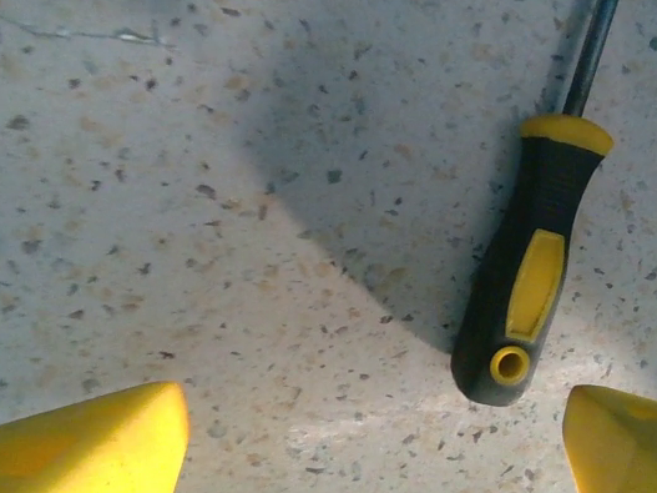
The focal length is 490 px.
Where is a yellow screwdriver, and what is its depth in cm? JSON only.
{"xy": [519, 280], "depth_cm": 9.4}
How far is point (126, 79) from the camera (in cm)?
9.0
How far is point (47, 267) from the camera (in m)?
0.096
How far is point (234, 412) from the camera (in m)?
0.107
